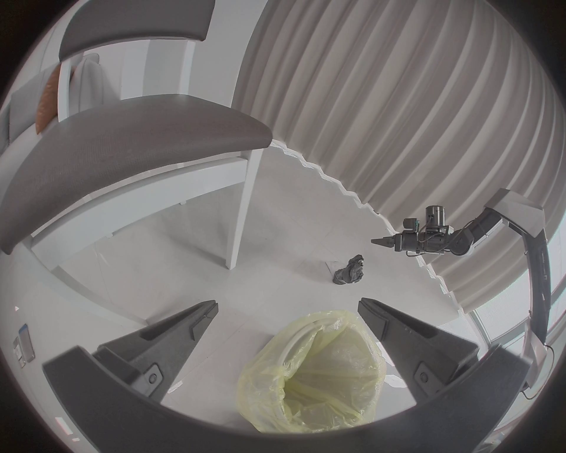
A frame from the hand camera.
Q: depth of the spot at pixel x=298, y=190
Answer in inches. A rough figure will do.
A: The z-distance from the camera to the spot at pixel x=298, y=190 is 39 in.
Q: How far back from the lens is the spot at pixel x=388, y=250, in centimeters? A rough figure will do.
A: The spot at pixel x=388, y=250 lies at roughly 93 cm from the camera.
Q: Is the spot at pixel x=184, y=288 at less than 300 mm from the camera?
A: no
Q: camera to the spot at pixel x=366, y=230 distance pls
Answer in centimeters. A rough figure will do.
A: In camera coordinates, the spot at pixel x=366, y=230 has a depth of 98 cm.
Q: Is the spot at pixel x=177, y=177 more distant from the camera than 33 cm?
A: no
